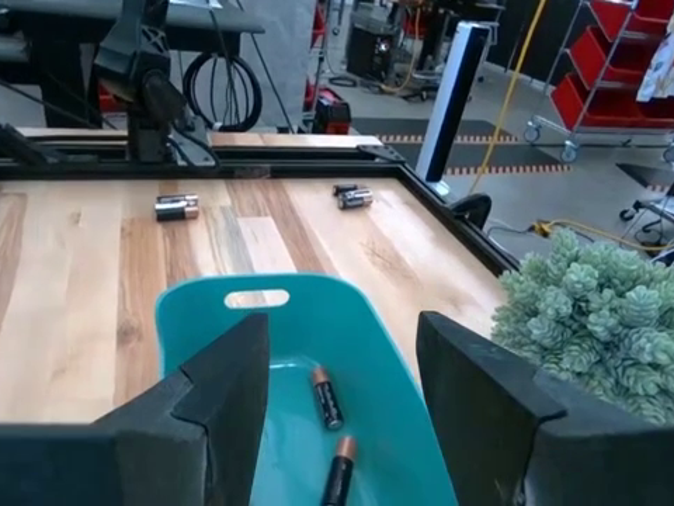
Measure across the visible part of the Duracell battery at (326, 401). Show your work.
Actual size ≈ 4.8 cm
Edge pixels: (316, 369), (336, 429)
Apparent size = √((336 - 316)² + (429 - 369)²) = 63 px
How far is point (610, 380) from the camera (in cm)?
27.5
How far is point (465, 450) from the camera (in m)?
0.079
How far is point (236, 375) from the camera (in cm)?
7.5
